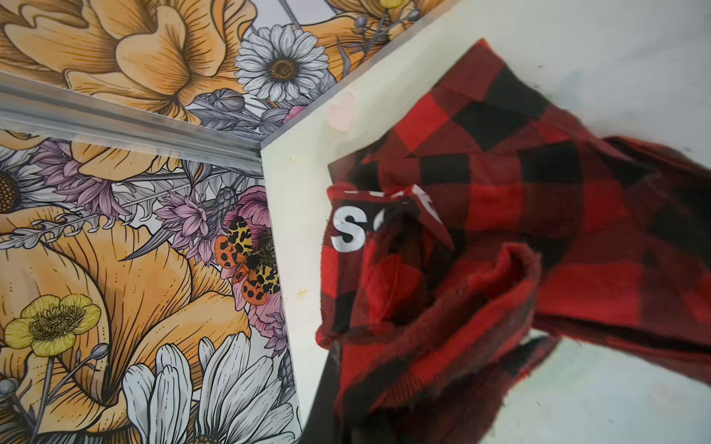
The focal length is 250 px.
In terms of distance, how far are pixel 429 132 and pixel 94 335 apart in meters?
0.412

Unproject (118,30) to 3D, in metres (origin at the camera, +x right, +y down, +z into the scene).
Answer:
(-0.236, -0.179, 0.239)

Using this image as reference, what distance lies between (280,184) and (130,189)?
20.3 cm

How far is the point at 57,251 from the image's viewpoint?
0.893 feet

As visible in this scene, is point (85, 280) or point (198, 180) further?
point (198, 180)

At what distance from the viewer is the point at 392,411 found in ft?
0.220

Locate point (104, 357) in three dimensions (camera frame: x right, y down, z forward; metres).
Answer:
(-0.288, 0.145, 0.284)

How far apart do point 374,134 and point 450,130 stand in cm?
13.0

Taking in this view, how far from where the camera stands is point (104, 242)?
30.4cm

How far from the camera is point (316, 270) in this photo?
377 millimetres

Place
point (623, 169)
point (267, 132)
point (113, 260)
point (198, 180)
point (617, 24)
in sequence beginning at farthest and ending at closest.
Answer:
point (267, 132)
point (198, 180)
point (113, 260)
point (617, 24)
point (623, 169)

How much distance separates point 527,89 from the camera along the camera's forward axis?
0.578 feet

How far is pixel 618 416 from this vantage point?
198 millimetres

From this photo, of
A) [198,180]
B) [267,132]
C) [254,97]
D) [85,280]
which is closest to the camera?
[85,280]

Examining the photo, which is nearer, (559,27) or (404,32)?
(559,27)

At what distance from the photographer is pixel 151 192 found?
14.07 inches

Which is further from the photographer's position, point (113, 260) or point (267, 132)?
point (267, 132)

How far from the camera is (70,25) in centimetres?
22.5

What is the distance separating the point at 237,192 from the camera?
468mm

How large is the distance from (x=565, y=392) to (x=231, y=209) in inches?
19.13

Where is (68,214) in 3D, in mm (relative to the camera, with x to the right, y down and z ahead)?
(-336, -8, 285)

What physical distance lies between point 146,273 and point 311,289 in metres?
0.221

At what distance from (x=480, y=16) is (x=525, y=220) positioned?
0.197 meters
